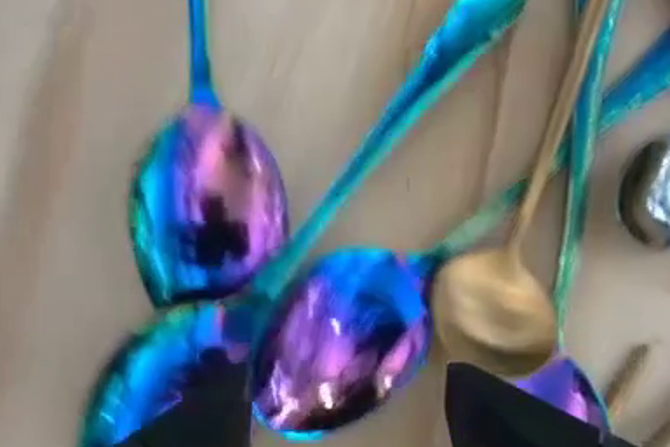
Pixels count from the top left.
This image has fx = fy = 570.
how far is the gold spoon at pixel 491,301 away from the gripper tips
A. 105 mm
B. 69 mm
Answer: B
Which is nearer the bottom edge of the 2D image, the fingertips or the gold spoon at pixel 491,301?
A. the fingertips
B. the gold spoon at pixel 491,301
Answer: A
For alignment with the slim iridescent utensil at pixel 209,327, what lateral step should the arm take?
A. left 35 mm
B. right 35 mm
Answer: A
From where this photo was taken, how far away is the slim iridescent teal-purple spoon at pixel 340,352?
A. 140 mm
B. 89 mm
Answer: A
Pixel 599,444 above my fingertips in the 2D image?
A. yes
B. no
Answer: B
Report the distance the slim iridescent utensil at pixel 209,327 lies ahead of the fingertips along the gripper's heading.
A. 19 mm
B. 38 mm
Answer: B
